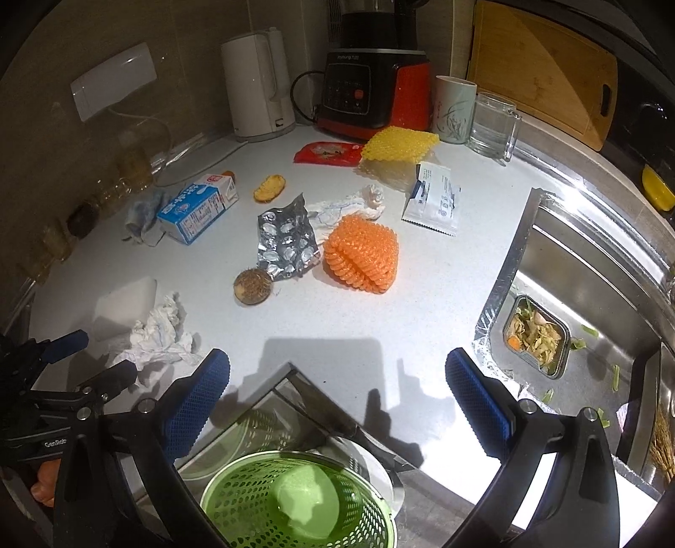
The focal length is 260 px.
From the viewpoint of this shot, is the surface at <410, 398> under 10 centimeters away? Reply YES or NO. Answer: NO.
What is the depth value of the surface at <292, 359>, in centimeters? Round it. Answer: 20 centimeters.
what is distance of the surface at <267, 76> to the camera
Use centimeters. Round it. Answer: 39 centimeters.
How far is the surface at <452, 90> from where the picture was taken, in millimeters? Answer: 366 millimeters.
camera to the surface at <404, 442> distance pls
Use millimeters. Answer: 157 millimeters.
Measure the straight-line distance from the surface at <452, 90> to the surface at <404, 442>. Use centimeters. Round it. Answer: 54 centimeters.
